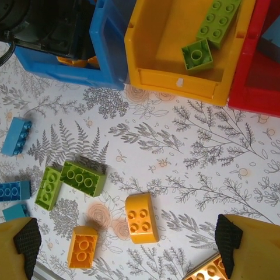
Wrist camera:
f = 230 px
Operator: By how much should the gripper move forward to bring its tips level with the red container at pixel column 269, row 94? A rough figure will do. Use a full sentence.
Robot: The axial distance from the jaws to the red container at pixel column 269, row 94 is 15cm.
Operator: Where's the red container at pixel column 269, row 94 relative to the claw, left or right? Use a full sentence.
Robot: With the gripper as reference, the red container at pixel column 269, row 94 sits to the right.
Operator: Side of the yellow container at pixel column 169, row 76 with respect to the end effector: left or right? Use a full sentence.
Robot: In this image, the yellow container at pixel column 169, row 76 sits on the gripper's right.
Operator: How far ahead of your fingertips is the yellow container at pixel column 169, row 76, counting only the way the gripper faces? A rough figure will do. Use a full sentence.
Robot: The forward offset of the yellow container at pixel column 169, row 76 from the gripper's fingertips along the gripper's pointing direction is 20cm.
